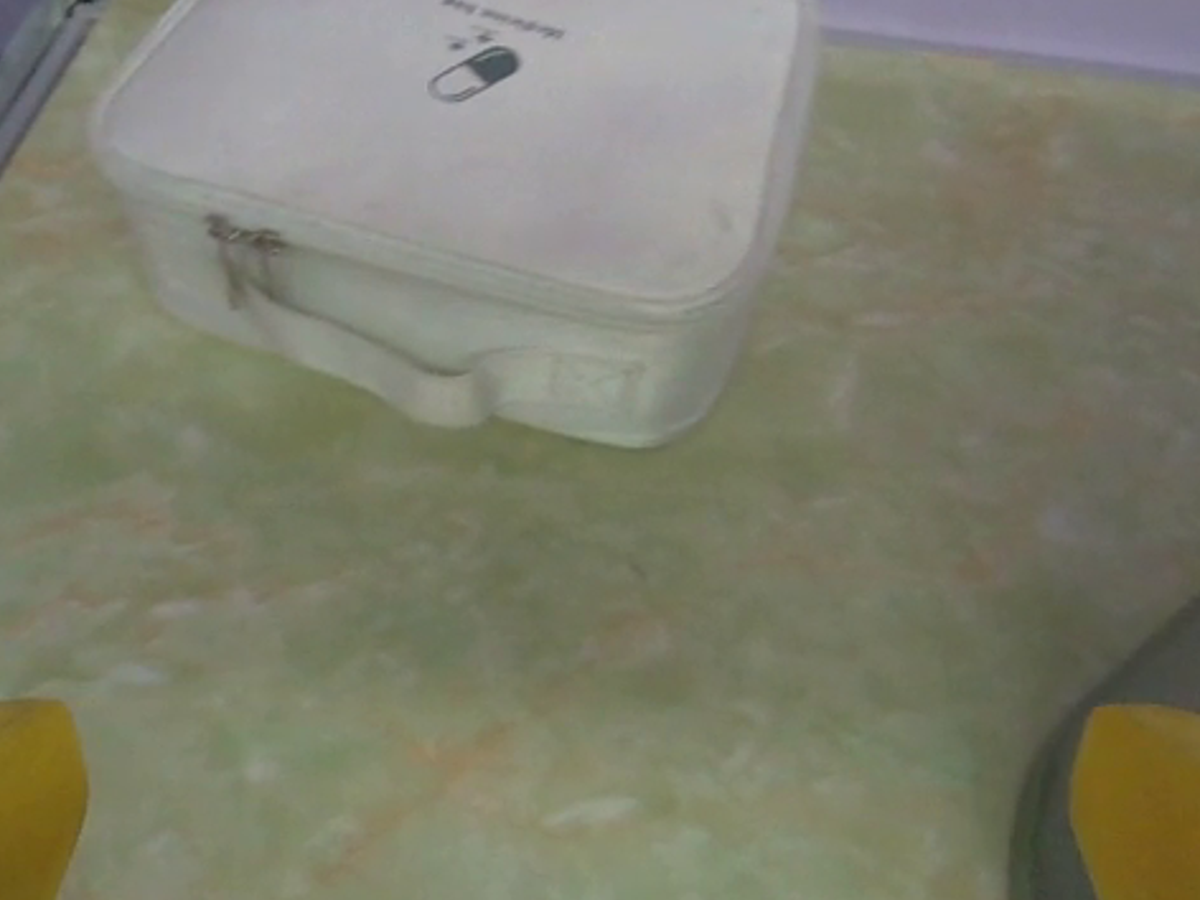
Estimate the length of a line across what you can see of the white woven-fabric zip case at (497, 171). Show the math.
True size ~ 25.1 cm
Edge pixels: (111, 86), (779, 233)
Size in the image = sqrt((779 - 111)**2 + (233 - 86)**2) = 684 px
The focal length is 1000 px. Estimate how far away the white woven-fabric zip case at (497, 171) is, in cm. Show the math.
Depth = focal length * true size / size in the image = 1000 * 25.1 / 684 = 36.7 cm
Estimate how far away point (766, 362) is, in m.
0.434
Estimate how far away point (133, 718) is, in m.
0.326
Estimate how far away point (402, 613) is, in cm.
35.5
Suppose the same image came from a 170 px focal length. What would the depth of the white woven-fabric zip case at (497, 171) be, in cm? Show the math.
Depth = focal length * true size / size in the image = 170 * 25.1 / 684 = 6.2 cm
